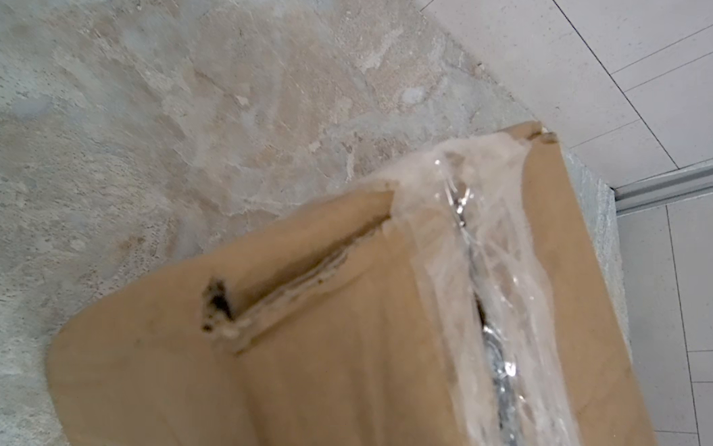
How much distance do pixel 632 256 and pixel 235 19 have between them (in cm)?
67.6

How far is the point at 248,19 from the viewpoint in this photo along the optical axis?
0.286 meters

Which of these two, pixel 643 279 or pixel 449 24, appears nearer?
pixel 449 24

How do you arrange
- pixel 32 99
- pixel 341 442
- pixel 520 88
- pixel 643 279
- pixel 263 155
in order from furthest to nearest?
1. pixel 643 279
2. pixel 520 88
3. pixel 263 155
4. pixel 32 99
5. pixel 341 442

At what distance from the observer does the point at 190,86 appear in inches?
9.64

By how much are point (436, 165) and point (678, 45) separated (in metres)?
0.521

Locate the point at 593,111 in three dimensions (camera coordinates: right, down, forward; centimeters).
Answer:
(28.4, -12.2, 59.3)

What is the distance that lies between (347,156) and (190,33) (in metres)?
0.120

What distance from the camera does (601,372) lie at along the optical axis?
13.4 centimetres

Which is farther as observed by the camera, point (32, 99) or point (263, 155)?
point (263, 155)

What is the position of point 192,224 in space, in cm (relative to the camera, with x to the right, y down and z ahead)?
(-8.4, 0.1, 22.5)

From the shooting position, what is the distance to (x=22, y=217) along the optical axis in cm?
17.4

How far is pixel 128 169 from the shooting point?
21.0cm

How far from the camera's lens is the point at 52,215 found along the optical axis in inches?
7.16

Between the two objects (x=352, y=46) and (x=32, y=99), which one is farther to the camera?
(x=352, y=46)

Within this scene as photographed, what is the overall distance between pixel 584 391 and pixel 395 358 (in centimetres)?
7.3

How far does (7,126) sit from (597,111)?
605 mm

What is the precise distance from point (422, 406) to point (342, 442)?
20 mm

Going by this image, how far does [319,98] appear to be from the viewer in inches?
12.33

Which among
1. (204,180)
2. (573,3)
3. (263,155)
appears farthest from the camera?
(573,3)

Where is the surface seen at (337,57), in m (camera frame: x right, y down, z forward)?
(-0.016, -0.108, 0.336)

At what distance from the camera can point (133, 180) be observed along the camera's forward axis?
0.689 ft

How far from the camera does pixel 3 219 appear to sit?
17.0 cm
